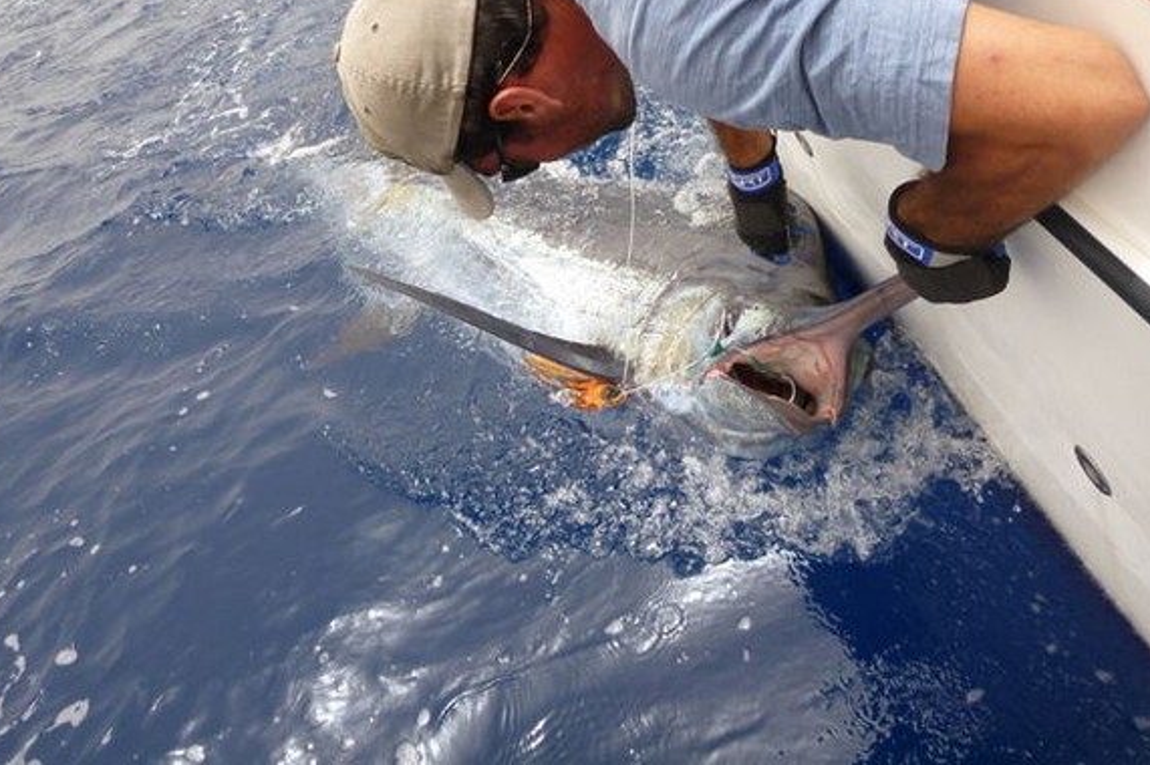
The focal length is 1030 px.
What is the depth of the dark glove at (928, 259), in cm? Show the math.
Opposite edges: (888, 200), (1006, 288)
Real size ≈ 12.7 cm
Size in pixels = √((1006 − 888)² + (288 − 200)²) = 147 px
Depth = focal length × real size ÷ size in pixels = 1030 × 12.7 ÷ 147 = 89.0 cm
